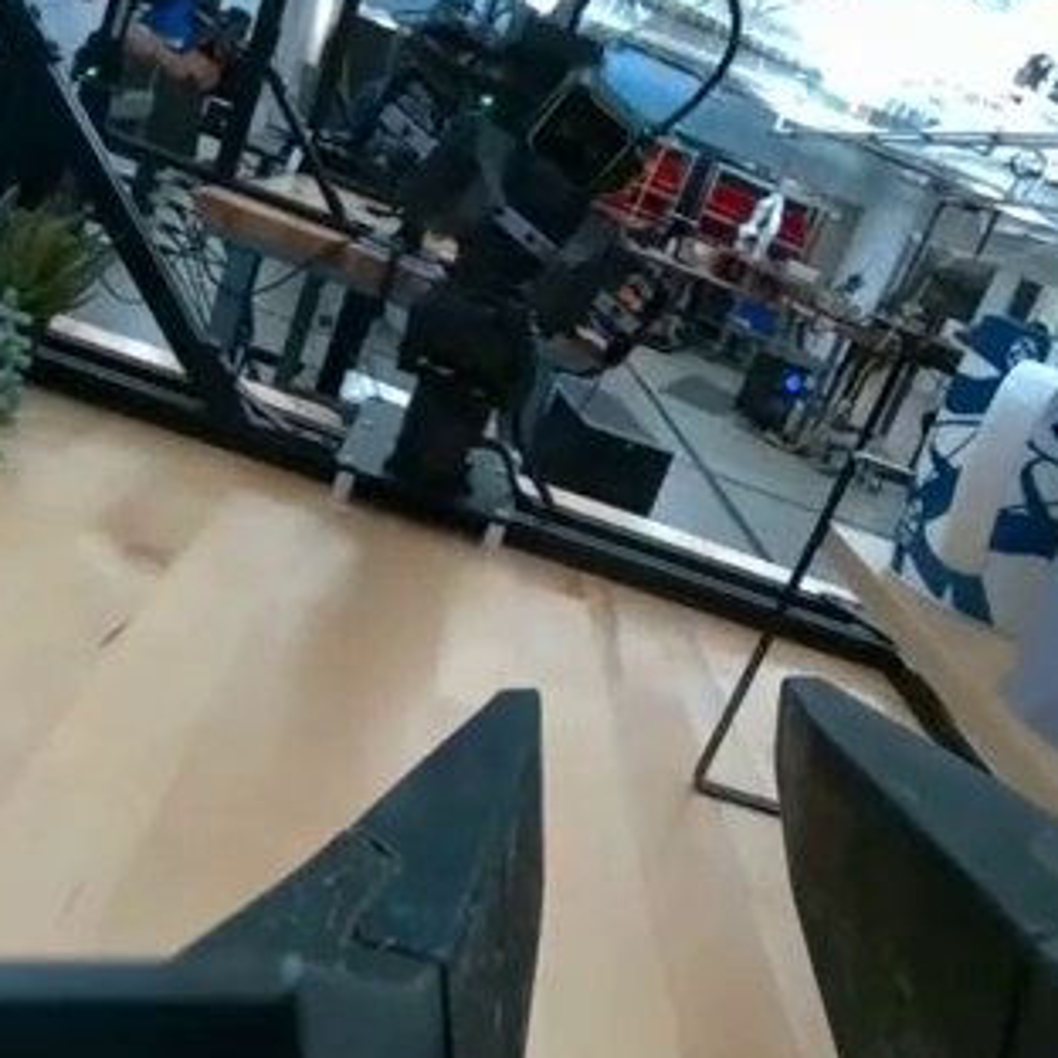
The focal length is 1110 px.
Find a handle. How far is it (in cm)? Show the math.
Pixel: (1035, 384)
Edges: (947, 564), (1042, 365)
Size in the image = √((1042 − 947)² + (564 − 365)²) = 221 px
Physical size ≈ 7.8 cm
Depth = focal length × physical size / size in the image = 1110 × 7.8 / 221 = 39.2 cm
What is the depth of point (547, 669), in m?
0.610
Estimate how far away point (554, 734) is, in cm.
54.6
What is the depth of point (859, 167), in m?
4.931
